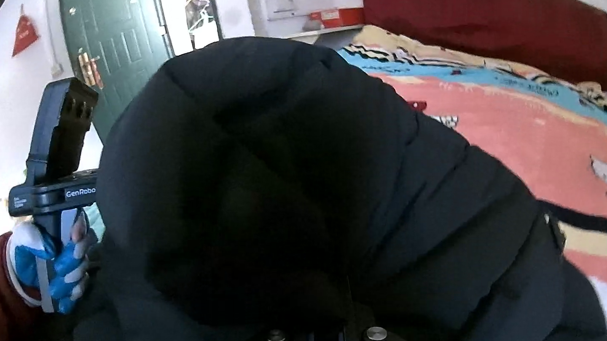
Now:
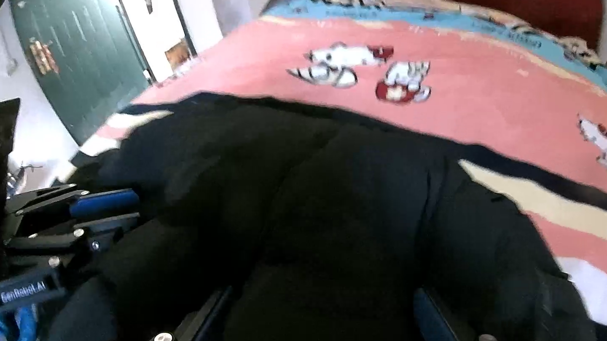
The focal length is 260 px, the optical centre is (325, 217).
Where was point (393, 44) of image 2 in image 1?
[425, 99]
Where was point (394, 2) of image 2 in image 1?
[424, 57]
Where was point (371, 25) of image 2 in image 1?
[404, 80]
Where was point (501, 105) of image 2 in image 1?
[520, 152]
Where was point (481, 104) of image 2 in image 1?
[502, 152]
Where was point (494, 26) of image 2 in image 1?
[516, 79]
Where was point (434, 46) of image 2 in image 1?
[461, 100]
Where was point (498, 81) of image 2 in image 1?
[518, 131]
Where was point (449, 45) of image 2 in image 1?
[475, 99]
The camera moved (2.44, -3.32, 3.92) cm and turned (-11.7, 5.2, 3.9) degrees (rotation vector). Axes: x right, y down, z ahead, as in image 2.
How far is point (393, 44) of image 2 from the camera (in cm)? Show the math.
In image 1: (425, 99)
Lens distortion: too large to triangulate
Depth by eye ≈ 45.9 cm
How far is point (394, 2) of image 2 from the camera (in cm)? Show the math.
In image 1: (424, 57)
Lens distortion: too large to triangulate
Depth by eye ≈ 78.4 cm
